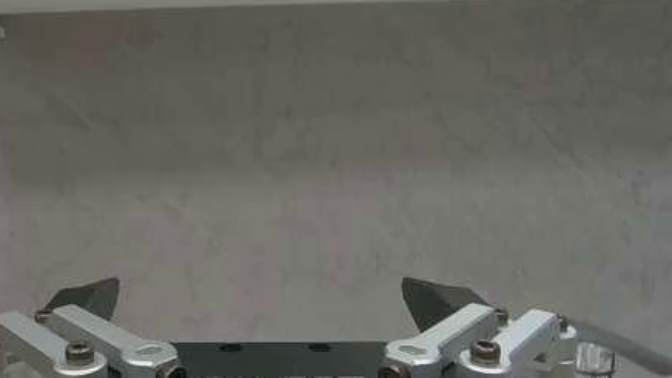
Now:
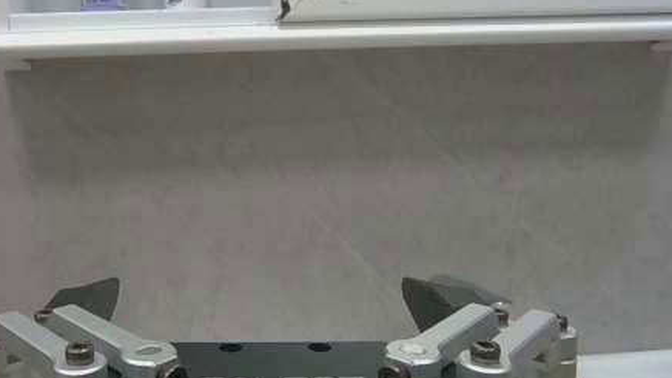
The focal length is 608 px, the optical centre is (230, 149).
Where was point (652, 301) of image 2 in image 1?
out of view
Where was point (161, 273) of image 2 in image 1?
[176, 310]
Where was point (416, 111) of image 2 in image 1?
[521, 95]
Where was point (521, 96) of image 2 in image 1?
[664, 74]
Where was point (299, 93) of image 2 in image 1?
[363, 69]
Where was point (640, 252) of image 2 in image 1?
out of view
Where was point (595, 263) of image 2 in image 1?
out of view
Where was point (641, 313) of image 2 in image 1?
out of view
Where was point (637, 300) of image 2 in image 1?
out of view
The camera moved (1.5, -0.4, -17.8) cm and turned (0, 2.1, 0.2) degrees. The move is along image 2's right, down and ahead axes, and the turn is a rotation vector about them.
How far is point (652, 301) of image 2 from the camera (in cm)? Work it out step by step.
In image 1: out of view, so can't triangulate
Depth by eye ~ 74.5 cm
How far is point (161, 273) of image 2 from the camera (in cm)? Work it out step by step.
In image 1: (176, 310)
Lens distortion: small
Corrected for the turn = (176, 310) rotated by (0, -2.1, -0.2) degrees = (154, 311)
Disparity in y = 311 - 273 = 38 px
Pixels from centre = 311 - 149 = 162 px
Depth = (focal length * move down - pixels from centre * move ahead) / disparity = (608 * (-0.4) - 162 * (-17.8)) / 38 = (-243.2 - (-2883.6)) / 38 = 2640.4 / 38 = 69.5 cm
